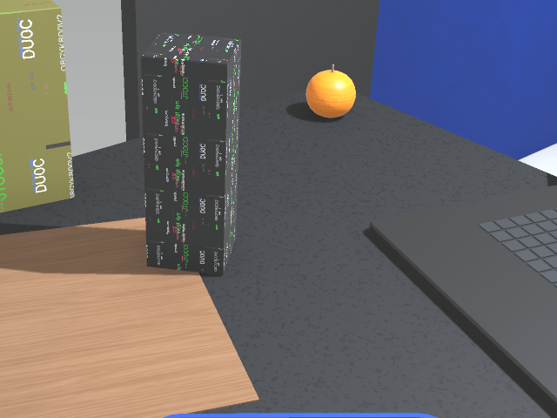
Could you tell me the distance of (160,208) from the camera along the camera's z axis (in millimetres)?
772

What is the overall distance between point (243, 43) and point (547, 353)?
1.576 metres

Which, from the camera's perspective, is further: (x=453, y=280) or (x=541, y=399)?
(x=453, y=280)

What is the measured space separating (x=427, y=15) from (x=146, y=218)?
6.440 feet

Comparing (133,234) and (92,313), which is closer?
(92,313)

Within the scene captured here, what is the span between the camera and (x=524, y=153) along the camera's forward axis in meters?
2.650

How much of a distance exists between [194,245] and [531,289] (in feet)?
0.981

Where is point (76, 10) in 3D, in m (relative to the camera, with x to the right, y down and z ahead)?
(-0.857, -0.838, 3.763)

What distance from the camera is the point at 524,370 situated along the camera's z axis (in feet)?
2.240

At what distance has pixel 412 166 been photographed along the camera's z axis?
101.7 cm

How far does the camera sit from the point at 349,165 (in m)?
1.011

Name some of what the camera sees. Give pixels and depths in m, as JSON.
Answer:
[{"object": "box", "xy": [191, 150], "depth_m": 0.742}]

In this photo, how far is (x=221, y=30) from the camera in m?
2.098

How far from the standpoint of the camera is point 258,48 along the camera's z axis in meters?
2.200

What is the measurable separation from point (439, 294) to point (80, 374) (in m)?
0.312

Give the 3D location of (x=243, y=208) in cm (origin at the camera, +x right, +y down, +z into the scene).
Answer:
(-3.6, 0.0, 91.1)

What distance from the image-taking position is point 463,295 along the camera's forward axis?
76.7 cm

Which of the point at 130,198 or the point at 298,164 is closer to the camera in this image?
the point at 130,198
